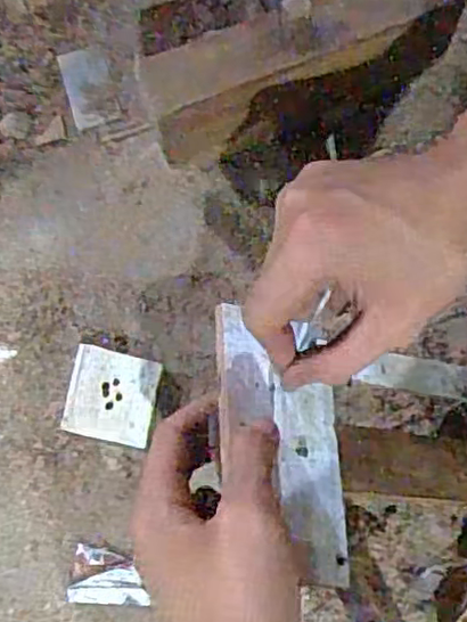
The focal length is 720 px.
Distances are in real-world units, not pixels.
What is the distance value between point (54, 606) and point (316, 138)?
321 millimetres

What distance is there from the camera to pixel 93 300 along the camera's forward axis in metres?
0.447

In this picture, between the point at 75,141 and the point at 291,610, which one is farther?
the point at 75,141

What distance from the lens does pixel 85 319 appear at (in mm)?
445

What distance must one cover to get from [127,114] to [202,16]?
85mm

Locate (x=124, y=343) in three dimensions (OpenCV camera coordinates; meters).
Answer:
(-0.067, 0.020, 0.442)

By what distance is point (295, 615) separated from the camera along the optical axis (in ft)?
0.862

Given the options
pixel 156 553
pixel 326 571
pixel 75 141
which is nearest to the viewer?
pixel 156 553

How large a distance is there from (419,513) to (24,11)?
0.412 m

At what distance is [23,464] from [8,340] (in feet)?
0.247

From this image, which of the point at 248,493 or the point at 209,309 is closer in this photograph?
the point at 248,493

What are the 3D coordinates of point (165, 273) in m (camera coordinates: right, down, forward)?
(-0.042, -0.023, 0.449)

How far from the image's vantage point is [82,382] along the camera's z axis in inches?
16.81

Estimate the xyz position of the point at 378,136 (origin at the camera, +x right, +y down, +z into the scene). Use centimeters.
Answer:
(9.4, -11.3, 46.1)

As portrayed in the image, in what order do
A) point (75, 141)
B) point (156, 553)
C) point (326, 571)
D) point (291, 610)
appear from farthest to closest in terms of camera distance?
point (75, 141) > point (326, 571) > point (156, 553) > point (291, 610)

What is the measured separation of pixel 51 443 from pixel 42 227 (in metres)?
0.138

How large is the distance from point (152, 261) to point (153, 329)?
4.3 centimetres

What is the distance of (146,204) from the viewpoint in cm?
45.9

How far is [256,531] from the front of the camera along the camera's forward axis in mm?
272

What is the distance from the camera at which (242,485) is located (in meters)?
0.284

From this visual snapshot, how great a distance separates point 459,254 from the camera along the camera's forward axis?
292mm

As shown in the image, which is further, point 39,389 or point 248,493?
point 39,389

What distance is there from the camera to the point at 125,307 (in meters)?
0.446
